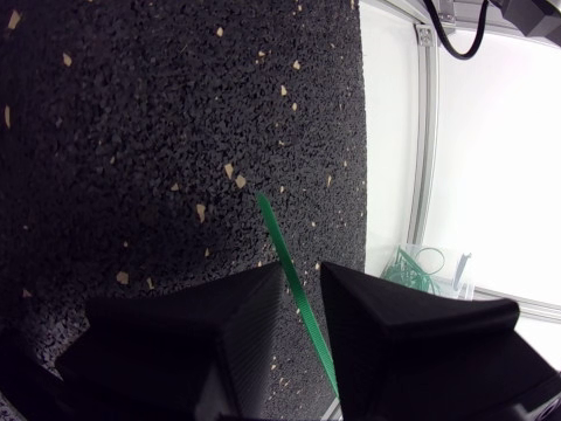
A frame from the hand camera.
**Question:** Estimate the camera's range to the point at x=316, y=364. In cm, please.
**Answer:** 25.4 cm

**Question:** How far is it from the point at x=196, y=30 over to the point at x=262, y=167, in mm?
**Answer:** 67 mm

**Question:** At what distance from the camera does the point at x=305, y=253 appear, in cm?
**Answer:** 17.4 cm

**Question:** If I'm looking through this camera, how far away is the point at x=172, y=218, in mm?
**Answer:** 89 mm

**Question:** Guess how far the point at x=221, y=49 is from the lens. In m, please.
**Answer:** 0.085 m

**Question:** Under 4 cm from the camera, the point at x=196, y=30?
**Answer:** no

